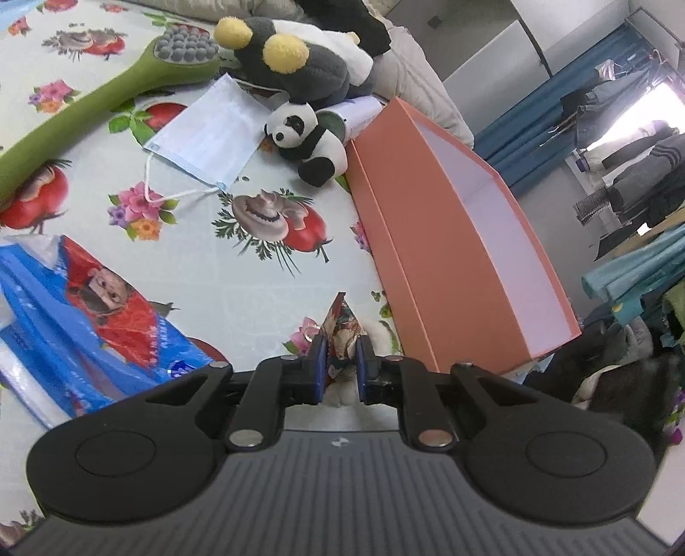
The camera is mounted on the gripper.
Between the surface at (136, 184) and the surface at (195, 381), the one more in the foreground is the surface at (195, 381).
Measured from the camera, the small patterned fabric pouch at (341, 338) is 14.3 centimetres away.
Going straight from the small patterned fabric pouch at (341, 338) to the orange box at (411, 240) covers 20.4 centimetres.
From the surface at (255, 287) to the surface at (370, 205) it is 18.7 centimetres.
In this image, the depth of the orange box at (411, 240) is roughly 32.4 centimetres.
